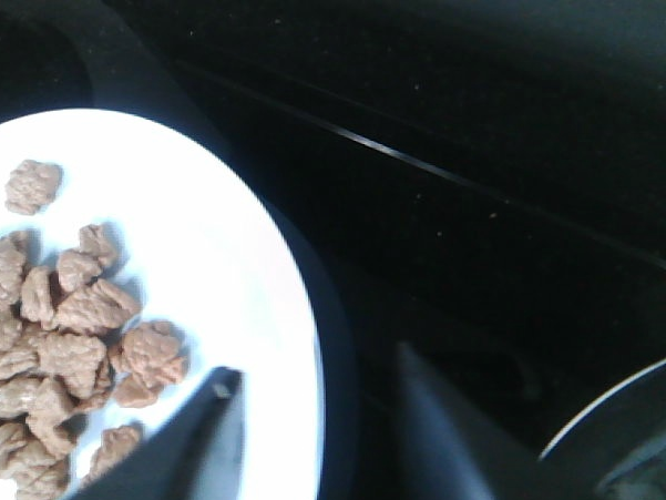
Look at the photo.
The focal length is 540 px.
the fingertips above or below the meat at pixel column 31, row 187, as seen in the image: below
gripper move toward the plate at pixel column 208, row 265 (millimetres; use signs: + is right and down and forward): (-35, -6, 64)
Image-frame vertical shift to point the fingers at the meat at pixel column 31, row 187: up
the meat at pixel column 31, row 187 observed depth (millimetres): 195
